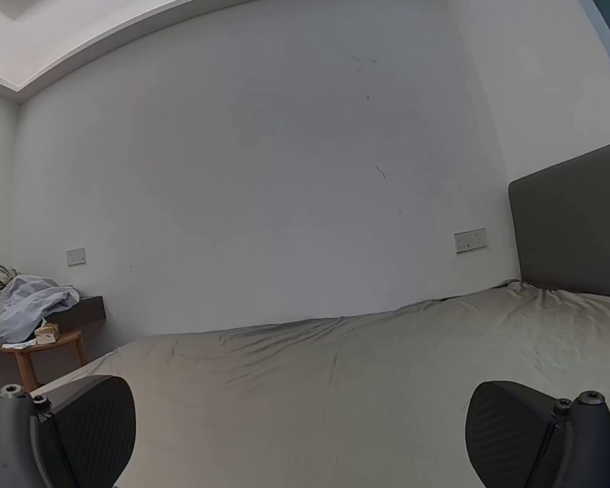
Question: How far do you reckon the surface at [170, 114] is from the surface at [136, 227]? Answer in a sentence.
Answer: The distance of the surface at [170, 114] from the surface at [136, 227] is about 64 cm.

Question: How far does the camera sit from the surface at [136, 227]? Answer in a sentence.
Answer: The surface at [136, 227] lies at roughly 147 cm from the camera.

Question: Measured from the camera, is the surface at [511, 77] farther than the surface at [103, 126]?
Answer: no

